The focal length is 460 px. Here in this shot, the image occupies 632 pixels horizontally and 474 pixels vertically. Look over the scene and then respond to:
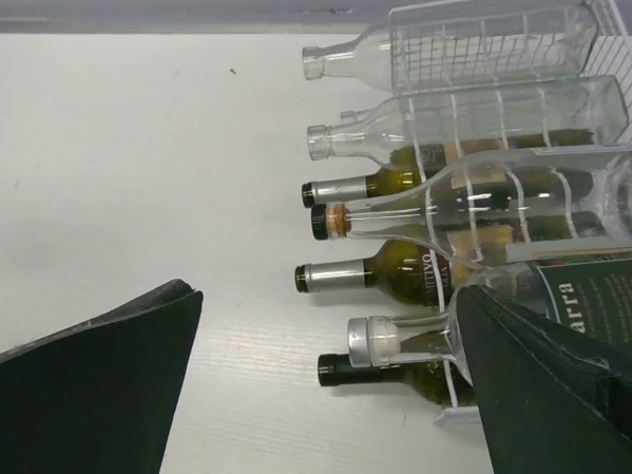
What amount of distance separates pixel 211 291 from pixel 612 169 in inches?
15.70

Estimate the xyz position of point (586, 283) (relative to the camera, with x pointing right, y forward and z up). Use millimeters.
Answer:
(159, 259, -27)

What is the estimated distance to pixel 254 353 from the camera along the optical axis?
0.476 m

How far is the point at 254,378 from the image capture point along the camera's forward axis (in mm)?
466

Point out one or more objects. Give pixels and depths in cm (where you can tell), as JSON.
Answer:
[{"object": "dark wine bottle", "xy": [386, 272], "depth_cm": 42.0}, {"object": "wine rack", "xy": [625, 51], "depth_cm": 37.8}, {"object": "corked clear bottle", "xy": [566, 196]}]

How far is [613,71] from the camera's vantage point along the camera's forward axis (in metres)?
0.399

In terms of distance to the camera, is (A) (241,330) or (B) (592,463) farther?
(A) (241,330)

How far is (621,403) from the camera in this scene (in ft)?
0.209

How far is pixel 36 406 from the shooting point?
0.071 m

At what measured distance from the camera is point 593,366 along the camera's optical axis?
0.078 m

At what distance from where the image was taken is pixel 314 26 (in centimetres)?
64.7

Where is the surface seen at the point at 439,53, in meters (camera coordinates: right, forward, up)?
(0.113, 0.409, 0.168)

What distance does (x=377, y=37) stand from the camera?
0.419m

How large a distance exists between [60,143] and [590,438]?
0.709 metres

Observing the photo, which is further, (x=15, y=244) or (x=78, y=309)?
(x=15, y=244)

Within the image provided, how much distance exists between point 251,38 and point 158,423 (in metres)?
0.633

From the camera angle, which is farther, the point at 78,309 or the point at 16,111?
the point at 16,111

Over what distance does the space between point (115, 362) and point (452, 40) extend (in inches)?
16.15
